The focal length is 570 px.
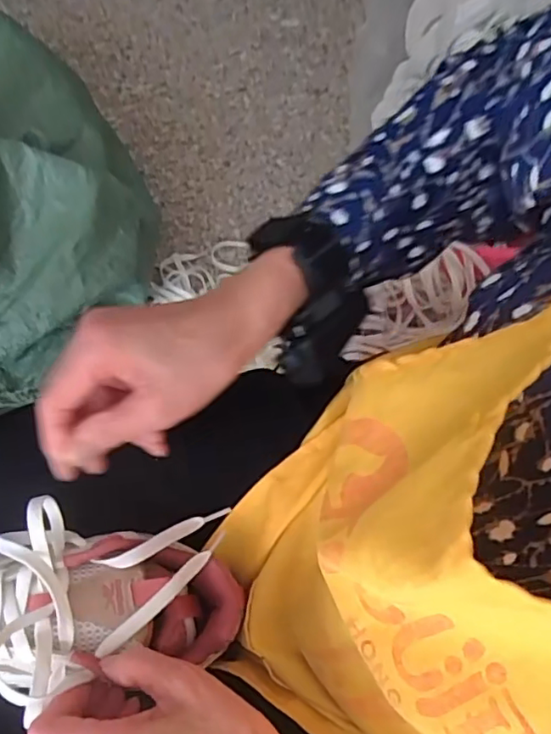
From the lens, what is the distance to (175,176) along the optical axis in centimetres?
102.4

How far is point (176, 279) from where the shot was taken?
92.7 cm

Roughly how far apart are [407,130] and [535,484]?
8.82 inches

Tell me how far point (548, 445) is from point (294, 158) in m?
0.889

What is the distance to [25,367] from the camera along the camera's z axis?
0.782m

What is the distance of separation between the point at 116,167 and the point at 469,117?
0.611 metres

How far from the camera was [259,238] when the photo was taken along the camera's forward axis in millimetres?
367

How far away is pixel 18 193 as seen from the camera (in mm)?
775

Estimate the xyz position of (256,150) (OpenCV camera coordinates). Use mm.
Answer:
(-47, -324, 1052)

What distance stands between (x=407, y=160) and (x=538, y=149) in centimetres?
6.9

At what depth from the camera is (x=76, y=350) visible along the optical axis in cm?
30.9

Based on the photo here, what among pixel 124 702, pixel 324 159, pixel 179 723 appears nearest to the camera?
pixel 179 723

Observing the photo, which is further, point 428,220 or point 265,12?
point 265,12

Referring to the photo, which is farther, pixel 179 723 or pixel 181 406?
pixel 181 406

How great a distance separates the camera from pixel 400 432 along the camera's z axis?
10.84 inches

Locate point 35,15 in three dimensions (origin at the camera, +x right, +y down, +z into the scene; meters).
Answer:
(-0.427, -0.574, 1.103)

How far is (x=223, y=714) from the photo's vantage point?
24.3 centimetres

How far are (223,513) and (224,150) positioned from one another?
801mm

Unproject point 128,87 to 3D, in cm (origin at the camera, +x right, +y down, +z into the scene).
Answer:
(-26.2, -44.1, 107.6)

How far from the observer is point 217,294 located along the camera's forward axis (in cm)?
34.0

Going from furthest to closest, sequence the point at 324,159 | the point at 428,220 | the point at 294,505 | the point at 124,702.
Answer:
the point at 324,159, the point at 428,220, the point at 294,505, the point at 124,702

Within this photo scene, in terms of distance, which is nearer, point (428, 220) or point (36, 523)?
point (36, 523)

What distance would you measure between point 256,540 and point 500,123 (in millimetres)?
266
